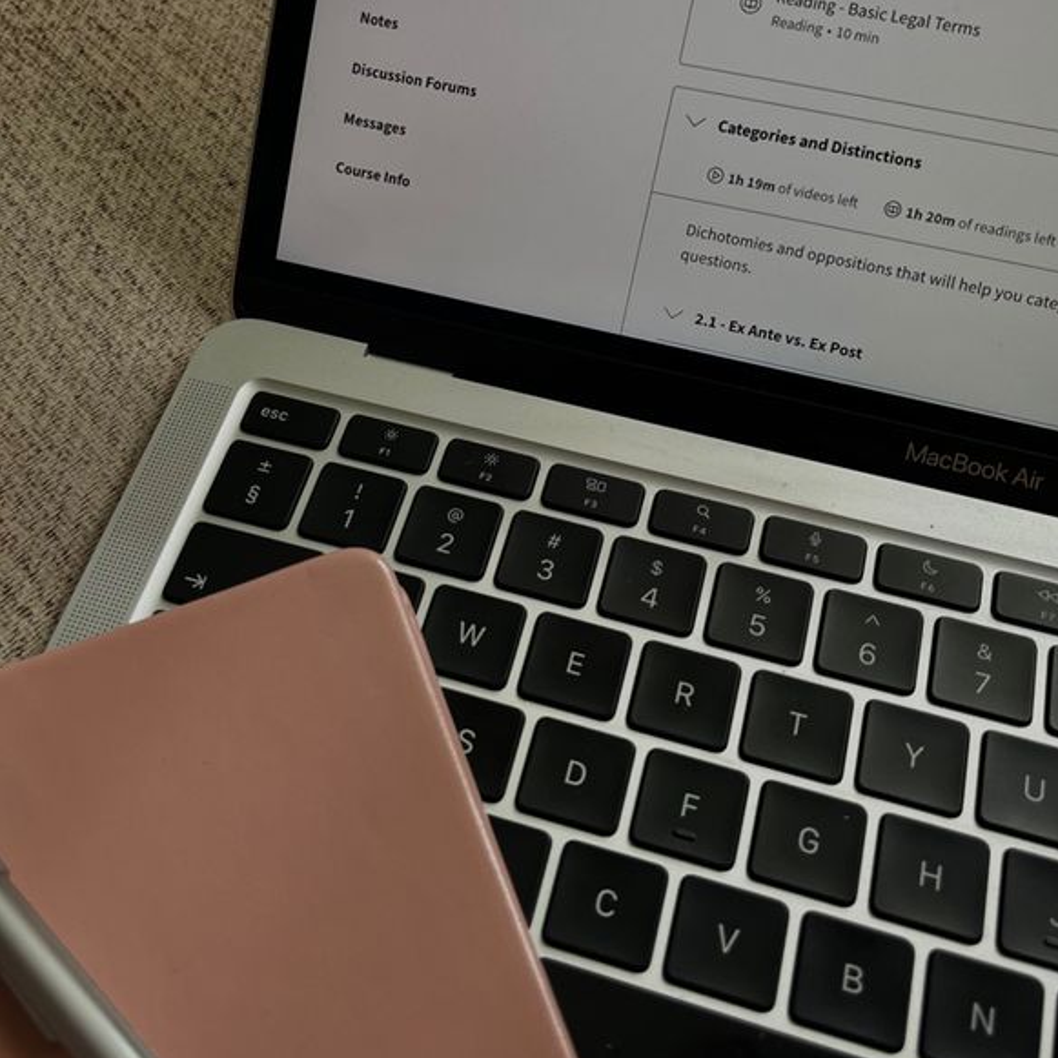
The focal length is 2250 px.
Prompt: Need depth of the function key row from the camera. [cm]
Response: 39.7

Prompt: distance from camera to the keyboard key at x=226, y=561, in cm?
Response: 38.9

Prompt: Does the gap between the lens and the point at x=142, y=776 exceed 40 cm? Answer yes or no.
Response: no

Prompt: How far is the point at x=15, y=456 from me, looking through this camera, in cm?
Response: 41.2

Prompt: Depth estimate for the point at x=106, y=66, please. [cm]
Response: 47.4

Prompt: what's the real distance the point at x=142, y=776 to the keyboard key at x=226, y=561
[cm]
Response: 5.8

